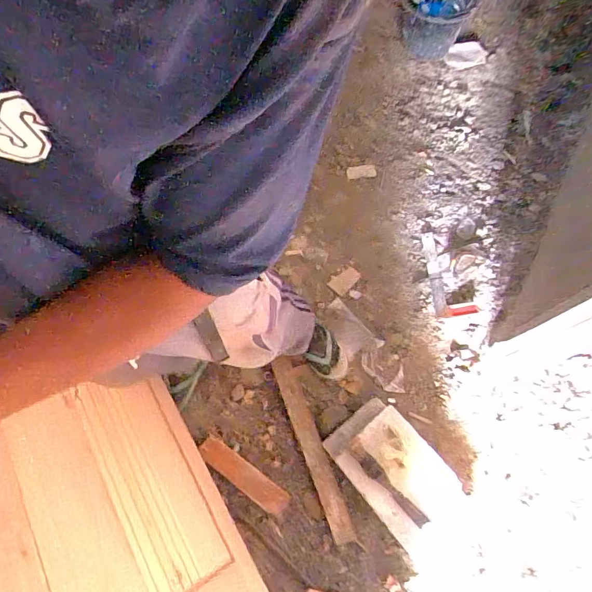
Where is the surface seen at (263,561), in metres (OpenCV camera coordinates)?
(-0.081, 0.652, 1.022)

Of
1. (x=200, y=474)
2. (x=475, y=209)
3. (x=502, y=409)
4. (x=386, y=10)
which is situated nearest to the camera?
(x=200, y=474)

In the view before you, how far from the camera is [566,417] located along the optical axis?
1.049 metres

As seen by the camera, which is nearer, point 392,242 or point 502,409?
point 502,409

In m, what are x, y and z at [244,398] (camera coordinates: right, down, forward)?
(-0.147, 0.295, 1.194)

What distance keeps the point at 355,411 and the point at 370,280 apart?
0.441 metres

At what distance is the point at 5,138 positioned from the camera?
18.9 centimetres

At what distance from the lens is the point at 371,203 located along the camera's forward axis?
1.455 m

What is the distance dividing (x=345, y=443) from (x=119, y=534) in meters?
0.616

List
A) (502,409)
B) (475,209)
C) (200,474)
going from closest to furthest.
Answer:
(200,474)
(502,409)
(475,209)

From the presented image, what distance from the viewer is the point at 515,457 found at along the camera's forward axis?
1.062 metres

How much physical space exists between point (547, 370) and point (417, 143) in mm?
859

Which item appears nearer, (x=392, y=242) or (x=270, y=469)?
(x=270, y=469)

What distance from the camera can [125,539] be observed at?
0.560m

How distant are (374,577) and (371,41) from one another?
70.55 inches

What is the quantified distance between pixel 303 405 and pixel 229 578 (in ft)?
1.599

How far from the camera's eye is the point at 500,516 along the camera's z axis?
3.438 feet

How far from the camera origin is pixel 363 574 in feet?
3.284

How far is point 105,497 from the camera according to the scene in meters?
0.573

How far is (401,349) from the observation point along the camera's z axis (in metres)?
1.225

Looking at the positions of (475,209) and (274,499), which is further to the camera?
(475,209)

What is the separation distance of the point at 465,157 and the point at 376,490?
3.523ft

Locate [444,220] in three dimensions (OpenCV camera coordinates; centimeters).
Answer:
(46.8, -23.7, 131.1)
